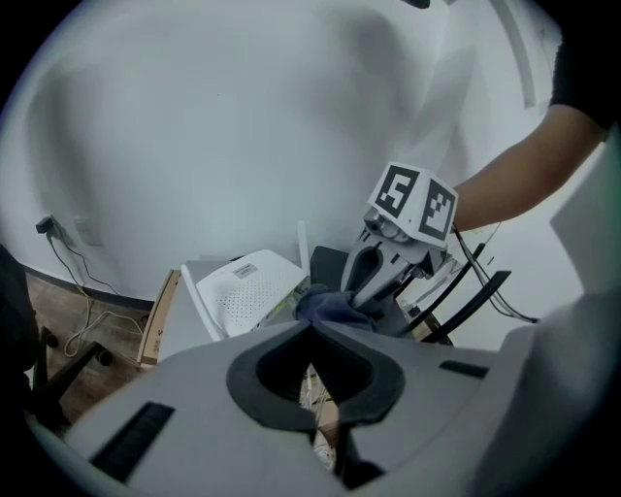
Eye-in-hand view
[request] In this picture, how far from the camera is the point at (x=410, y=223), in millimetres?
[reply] 119 mm
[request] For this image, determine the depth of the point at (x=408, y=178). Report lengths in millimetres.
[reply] 123 mm
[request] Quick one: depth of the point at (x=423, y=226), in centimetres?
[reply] 11.7 cm
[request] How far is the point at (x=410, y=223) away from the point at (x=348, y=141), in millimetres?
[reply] 255 mm
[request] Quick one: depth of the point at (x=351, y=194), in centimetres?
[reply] 35.0 cm
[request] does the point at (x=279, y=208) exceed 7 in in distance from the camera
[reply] yep
